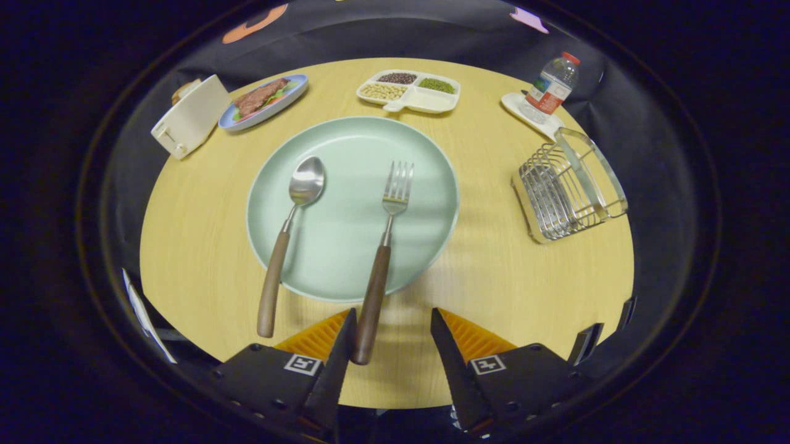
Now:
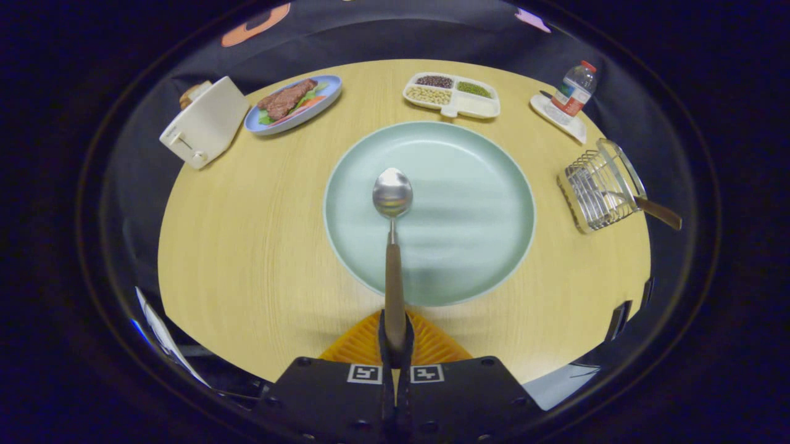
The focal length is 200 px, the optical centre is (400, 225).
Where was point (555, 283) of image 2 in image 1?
[489, 298]
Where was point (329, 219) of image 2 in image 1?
[254, 209]
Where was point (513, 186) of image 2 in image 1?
[443, 182]
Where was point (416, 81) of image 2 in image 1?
[378, 79]
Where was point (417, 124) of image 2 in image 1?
[353, 120]
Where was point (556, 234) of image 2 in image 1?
[497, 239]
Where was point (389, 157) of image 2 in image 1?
[320, 151]
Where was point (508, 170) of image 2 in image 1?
[440, 165]
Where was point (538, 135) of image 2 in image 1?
[500, 132]
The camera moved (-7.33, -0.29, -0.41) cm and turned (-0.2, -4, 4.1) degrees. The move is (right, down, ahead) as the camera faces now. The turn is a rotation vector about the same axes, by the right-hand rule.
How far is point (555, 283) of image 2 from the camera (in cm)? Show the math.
Match in image 1: (489, 298)
Lens distortion: too large to triangulate
Estimated depth ≈ 16.1 cm
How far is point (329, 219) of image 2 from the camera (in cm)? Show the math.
Match in image 1: (254, 209)
Lens distortion: too large to triangulate
Estimated depth ≈ 17.4 cm
